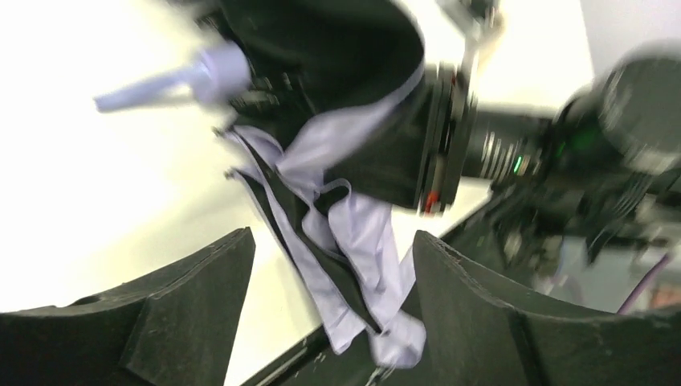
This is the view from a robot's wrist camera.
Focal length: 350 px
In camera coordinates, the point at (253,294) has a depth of 272 millimeters.
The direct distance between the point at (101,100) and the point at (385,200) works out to 203 millimeters.
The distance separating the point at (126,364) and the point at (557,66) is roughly 627 millimeters.
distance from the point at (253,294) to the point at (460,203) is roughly 254 millimeters
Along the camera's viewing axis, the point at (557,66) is 522 millimeters out.
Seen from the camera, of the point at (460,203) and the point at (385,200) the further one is the point at (460,203).
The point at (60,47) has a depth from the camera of 207 millimeters.
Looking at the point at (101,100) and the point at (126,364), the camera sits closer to the point at (126,364).
